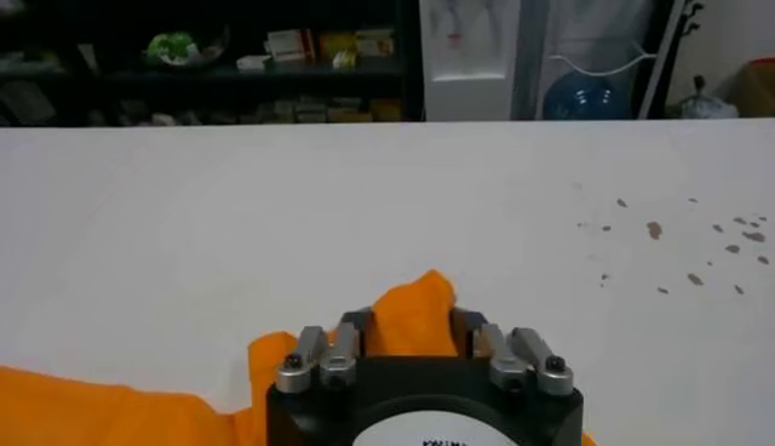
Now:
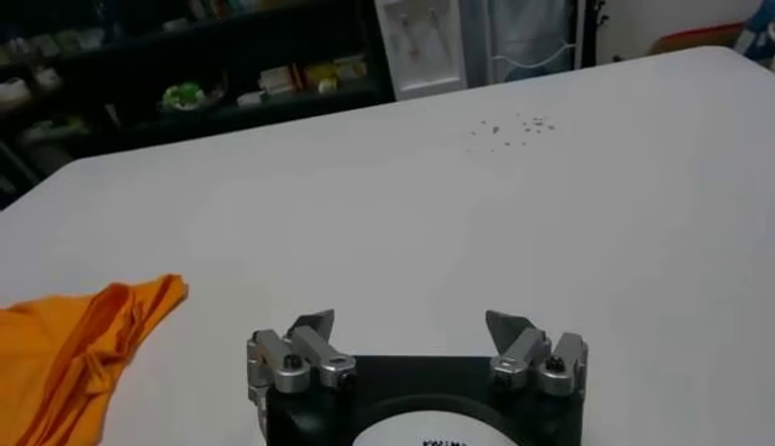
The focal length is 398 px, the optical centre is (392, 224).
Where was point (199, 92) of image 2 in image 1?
[191, 46]
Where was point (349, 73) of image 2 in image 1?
[372, 49]
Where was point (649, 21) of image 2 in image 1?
[747, 37]
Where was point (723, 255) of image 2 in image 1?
out of view
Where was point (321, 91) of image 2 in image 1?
[336, 66]
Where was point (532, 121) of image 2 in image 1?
[734, 228]
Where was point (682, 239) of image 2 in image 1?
out of view
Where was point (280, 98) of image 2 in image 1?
[287, 68]
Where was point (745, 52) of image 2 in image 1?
out of view
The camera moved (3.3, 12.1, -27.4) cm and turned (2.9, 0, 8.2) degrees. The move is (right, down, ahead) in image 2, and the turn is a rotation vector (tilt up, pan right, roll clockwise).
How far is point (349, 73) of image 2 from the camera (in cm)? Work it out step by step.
Match in image 1: (372, 49)
Lens distortion: small
Corrected for the turn = (372, 49) rotated by (-2.9, 0, -8.2) degrees = (350, 77)
Disparity in y = 77 - 73 = 4 px, too small to triangulate
Estimated depth ≈ 185.4 cm
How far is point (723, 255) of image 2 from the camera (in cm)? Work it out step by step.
Match in image 1: out of view, so can't triangulate
Estimated depth ≈ 30.7 cm
